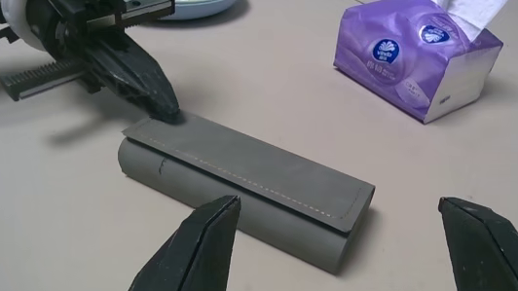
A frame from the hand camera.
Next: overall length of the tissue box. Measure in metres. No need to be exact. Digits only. 0.15
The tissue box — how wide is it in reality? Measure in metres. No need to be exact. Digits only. 0.09
